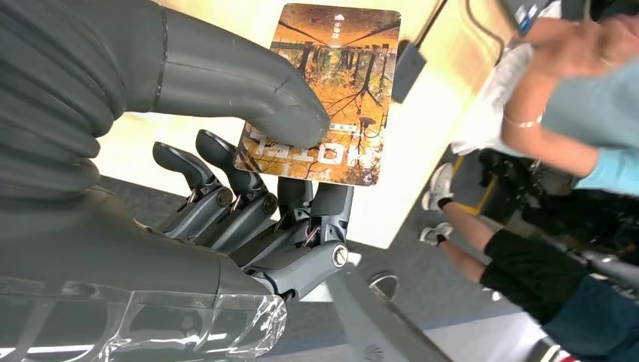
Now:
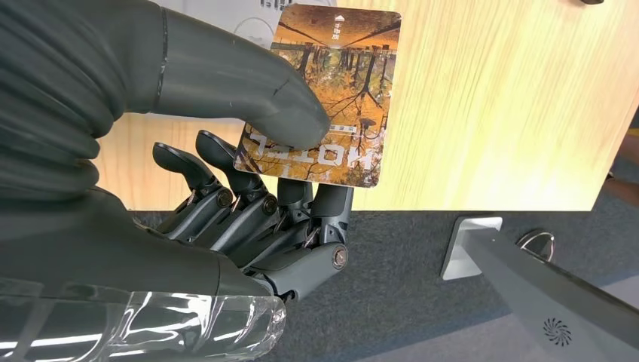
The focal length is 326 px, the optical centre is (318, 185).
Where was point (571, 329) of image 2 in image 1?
[384, 354]
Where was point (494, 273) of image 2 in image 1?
[342, 301]
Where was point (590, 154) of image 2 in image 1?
[391, 208]
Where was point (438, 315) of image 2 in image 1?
[289, 334]
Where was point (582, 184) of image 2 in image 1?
[383, 229]
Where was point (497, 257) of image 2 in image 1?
[348, 288]
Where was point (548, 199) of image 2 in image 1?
[356, 233]
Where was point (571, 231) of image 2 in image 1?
[415, 280]
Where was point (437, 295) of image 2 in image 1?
[292, 315]
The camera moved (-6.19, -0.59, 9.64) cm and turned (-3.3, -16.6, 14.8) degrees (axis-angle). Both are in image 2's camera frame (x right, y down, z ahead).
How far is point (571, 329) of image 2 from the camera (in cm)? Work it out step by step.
Same point in image 1: (384, 354)
Lens distortion: small
Without the rotation = (384, 354) rotated by (3.3, 16.6, -14.8) degrees = (532, 314)
Parallax in x = 532 - 571 = -39 px
Pixels from centre = 532 - 318 = 214 px
Depth = (focal length * move right - pixels from centre * move ahead) / parallax = (326 * (-6.19) - 214 * 9.64) / (-39) = (-2017.94 - 2062.96) / (-39) = -4080.9 / (-39) = 104.6 cm
